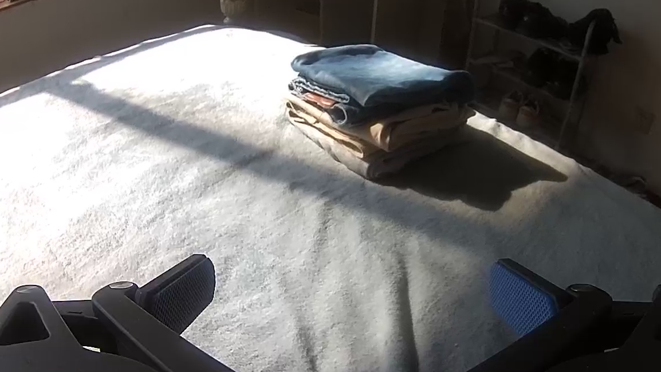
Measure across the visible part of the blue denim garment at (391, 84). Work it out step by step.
True size ~ 28.0 cm
Endpoints: (295, 58), (462, 103)
Size in the image = sqrt((462 - 295)**2 + (103 - 58)**2) = 173 px
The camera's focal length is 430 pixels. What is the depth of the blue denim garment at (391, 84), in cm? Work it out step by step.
Distance = focal length * true size / size in the image = 430 * 28.0 / 173 = 69.6 cm
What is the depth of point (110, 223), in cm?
49.8
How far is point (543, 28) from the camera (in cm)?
129.0
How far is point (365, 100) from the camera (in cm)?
57.7
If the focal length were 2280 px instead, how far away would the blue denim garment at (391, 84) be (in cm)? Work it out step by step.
Distance = focal length * true size / size in the image = 2280 * 28.0 / 173 = 369.0 cm
